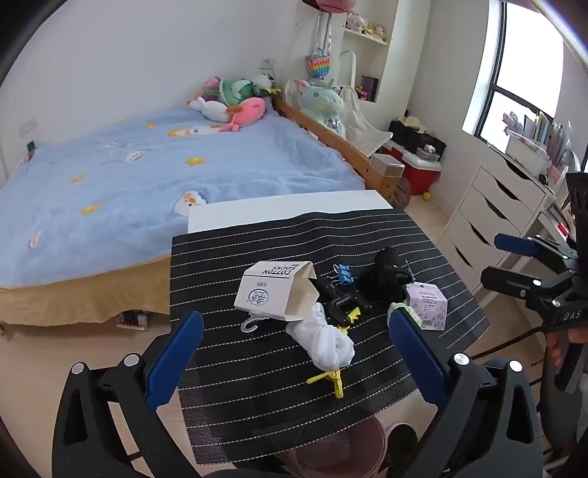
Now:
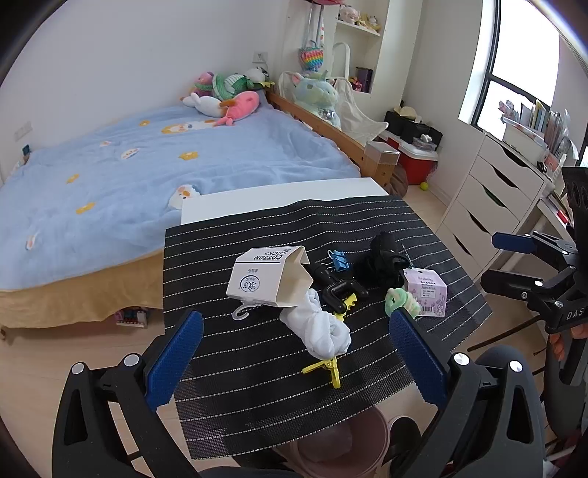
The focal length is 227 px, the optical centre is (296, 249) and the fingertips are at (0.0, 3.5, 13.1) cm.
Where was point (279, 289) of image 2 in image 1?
[288, 304]
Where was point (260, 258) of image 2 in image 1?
[269, 272]
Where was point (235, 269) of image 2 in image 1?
[243, 282]
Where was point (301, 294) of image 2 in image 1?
[308, 308]
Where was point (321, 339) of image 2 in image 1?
[326, 352]
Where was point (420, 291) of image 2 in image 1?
[421, 305]
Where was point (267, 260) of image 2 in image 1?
[276, 274]
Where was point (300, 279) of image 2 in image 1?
[307, 293]
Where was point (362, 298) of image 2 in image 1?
[365, 311]
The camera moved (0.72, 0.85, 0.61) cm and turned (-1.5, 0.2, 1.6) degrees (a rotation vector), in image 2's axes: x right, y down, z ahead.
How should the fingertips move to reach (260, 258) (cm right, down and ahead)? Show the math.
Same point in image 1: (269, 272)
Lens distortion: small
Without the rotation = (269, 272) rotated by (1.5, -0.2, -1.6) degrees = (269, 267)
Parallax in x = 269 - 260 = 9 px, too small to triangulate
Depth: about 20.8 cm
Right of the camera = (x - centre x) * depth / focal length = (260 - 296) * 20.8 / 227 = -3.3 cm
Down from the camera = (y - centre y) * depth / focal length = (258 - 249) * 20.8 / 227 = 0.8 cm
Offset = (right, down, depth) - fingertips = (-3.3, 0.8, 20.8) - (0.0, 3.5, 13.1) = (-3.3, -2.7, 7.7) cm
Would closing now pinch that exact spot? no
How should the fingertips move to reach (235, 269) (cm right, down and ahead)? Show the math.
Same point in image 1: (243, 282)
Lens distortion: small
Without the rotation = (243, 282) rotated by (1.5, -0.2, -1.6) degrees = (243, 277)
Parallax in x = 243 - 235 = 8 px, too small to triangulate
Depth: about 21.9 cm
Right of the camera: about -6.1 cm
Down from the camera: about 2.0 cm
Offset = (right, down, depth) - fingertips = (-6.1, 2.0, 21.9) - (0.0, 3.5, 13.1) = (-6.1, -1.5, 8.8) cm
Would closing now pinch that exact spot? no
